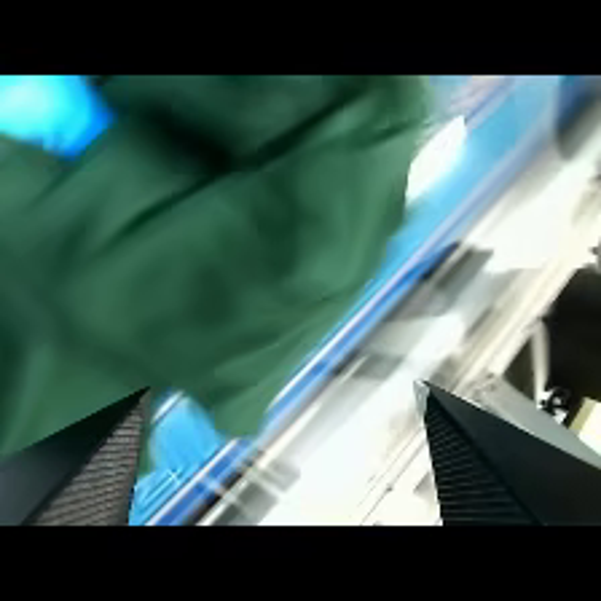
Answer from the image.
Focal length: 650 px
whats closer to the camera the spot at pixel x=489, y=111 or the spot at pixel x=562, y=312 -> The spot at pixel x=489, y=111.
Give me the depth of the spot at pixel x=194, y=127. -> Roughly 30 cm.
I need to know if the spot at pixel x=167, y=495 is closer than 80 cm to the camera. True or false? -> True.
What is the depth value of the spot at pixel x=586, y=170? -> Roughly 71 cm.
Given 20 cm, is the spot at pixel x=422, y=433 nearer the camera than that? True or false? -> False.
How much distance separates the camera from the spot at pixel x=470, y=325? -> Roughly 60 cm.
